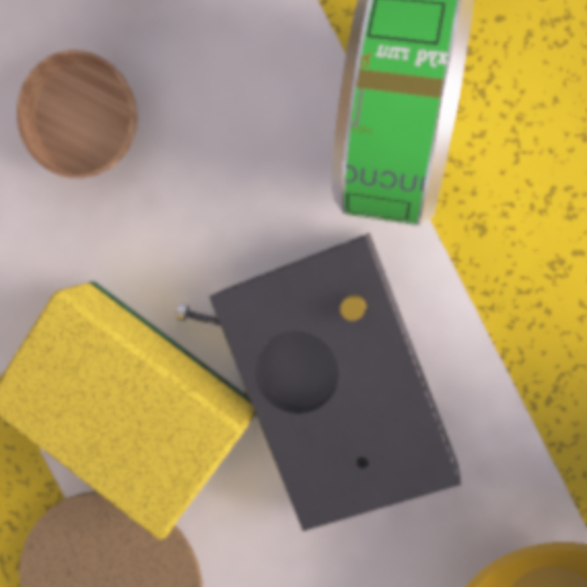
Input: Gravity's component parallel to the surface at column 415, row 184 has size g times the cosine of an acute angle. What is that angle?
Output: 47°
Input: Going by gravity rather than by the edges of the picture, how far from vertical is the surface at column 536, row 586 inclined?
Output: 90°
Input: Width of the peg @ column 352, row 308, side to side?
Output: 0.9cm
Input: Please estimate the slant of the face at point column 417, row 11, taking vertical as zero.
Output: 59°
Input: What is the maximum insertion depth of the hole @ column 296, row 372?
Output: 1.0cm
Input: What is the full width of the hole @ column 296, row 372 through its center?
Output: 3.4cm
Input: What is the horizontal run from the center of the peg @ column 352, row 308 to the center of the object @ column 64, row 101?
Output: 14.2cm
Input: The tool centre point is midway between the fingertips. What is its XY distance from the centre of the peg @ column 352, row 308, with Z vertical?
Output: 3.7cm
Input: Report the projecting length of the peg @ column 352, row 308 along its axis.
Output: 0.7cm
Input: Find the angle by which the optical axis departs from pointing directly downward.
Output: 12°
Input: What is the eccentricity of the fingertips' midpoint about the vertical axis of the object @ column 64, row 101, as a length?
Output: 16.4cm
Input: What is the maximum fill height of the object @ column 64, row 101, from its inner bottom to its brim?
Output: 1.0cm
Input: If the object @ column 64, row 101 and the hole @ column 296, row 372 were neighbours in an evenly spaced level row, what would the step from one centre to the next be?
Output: 14.2cm
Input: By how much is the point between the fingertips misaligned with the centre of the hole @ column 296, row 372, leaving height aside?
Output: 2.3cm
